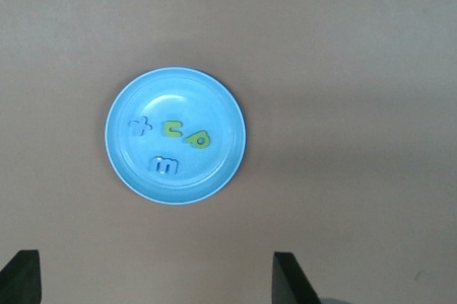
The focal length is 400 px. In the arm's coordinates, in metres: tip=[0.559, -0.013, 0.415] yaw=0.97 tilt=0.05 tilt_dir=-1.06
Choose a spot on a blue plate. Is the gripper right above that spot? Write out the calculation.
Blue plate: at (174, 126)
Where the gripper would land: (180, 130)
Offset right in the image ≈ -0.010 m
Offset up in the image ≈ 0.007 m
Image right, in the arm's axes = (cos(yaw), sin(yaw)) = (cos(0.97), sin(0.97)) = (0.565, 0.825)
Image up, in the arm's axes = (-sin(yaw), cos(yaw)) = (-0.825, 0.565)
Move = offset right × image right + offset up × image up = -0.010 × (0.565, 0.825) + 0.007 × (-0.825, 0.565) = (-0.011, -0.004) m
Goal = tip + move = (0.559, -0.013) + (-0.011, -0.004) = (0.548, -0.017) m
Distance to move = √((-0.011)² + (-0.004)²) = 0.012 m
Lined up (within 0.02 m)? 0.012 < 0.02, so yes
